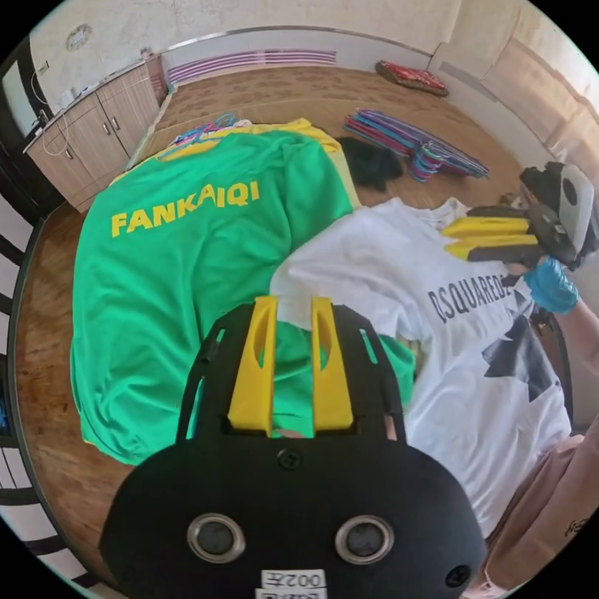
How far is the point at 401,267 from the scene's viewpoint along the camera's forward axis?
441mm

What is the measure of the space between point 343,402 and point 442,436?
1.621 feet

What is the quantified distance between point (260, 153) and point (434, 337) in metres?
0.621

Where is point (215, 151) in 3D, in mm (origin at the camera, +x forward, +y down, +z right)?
(482, -424, -243)

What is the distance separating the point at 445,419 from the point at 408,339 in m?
0.232

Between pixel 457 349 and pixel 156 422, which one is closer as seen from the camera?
pixel 156 422

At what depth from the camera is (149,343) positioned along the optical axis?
0.325 m

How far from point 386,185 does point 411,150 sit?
0.263m

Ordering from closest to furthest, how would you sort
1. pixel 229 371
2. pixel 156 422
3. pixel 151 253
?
pixel 229 371, pixel 156 422, pixel 151 253

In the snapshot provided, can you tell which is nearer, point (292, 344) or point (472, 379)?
point (292, 344)

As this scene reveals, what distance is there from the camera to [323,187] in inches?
16.80

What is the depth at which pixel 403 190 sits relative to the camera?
24.12 inches

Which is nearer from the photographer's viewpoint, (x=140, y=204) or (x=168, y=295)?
(x=168, y=295)

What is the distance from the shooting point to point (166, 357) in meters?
0.313

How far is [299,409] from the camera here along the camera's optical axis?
0.971 ft

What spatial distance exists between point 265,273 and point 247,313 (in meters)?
0.299

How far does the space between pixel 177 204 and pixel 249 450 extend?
0.583 metres

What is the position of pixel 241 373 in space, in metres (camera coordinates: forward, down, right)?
(0.076, 0.028, -0.022)

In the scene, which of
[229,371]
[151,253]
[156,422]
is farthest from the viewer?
[151,253]

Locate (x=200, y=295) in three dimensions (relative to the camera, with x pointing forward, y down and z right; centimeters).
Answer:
(34.9, -0.8, -17.7)

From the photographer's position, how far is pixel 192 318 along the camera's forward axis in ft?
1.049

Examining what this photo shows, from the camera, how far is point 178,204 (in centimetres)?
45.6

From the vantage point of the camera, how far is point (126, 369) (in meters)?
0.299
